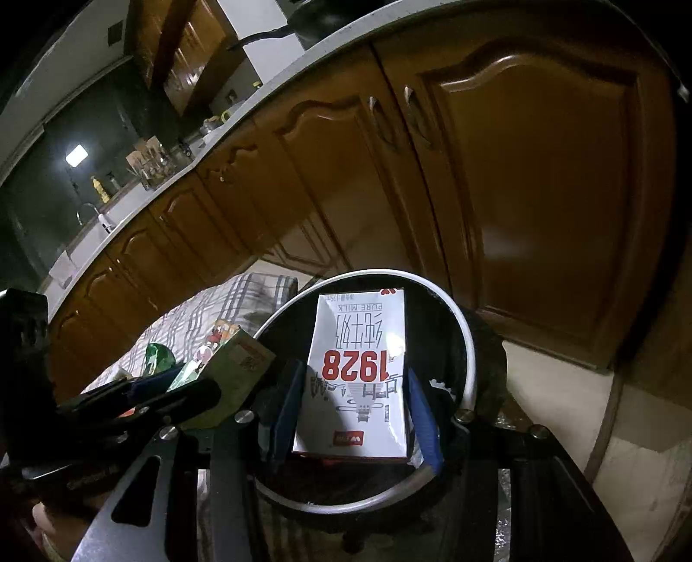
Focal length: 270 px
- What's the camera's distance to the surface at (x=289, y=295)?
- 428 millimetres
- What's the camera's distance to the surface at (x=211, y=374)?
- 137 millimetres
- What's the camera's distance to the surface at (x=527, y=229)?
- 374 millimetres
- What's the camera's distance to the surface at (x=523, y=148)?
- 279 millimetres
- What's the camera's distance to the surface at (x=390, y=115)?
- 380 millimetres
